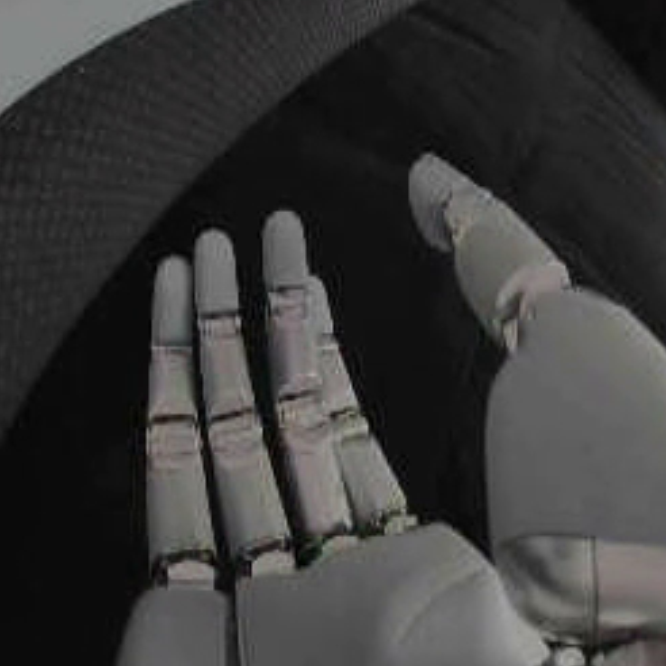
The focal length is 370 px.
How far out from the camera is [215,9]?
0.185 m

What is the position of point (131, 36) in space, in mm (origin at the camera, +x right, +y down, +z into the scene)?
(-105, -112, 147)

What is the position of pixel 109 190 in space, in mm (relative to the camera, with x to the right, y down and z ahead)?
(-137, -65, 197)

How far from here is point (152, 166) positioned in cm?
22.5

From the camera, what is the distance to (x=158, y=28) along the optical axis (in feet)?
0.522

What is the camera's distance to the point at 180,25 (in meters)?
0.170

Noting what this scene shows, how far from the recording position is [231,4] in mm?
194

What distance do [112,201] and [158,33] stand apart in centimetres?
8.5

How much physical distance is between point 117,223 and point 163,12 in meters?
0.110

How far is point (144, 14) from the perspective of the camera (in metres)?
0.143

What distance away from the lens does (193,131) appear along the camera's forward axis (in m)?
0.246

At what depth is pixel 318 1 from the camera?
27.6cm

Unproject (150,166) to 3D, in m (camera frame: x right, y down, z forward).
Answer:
(-0.124, -0.085, 0.222)

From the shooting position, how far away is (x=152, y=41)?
16.2 cm
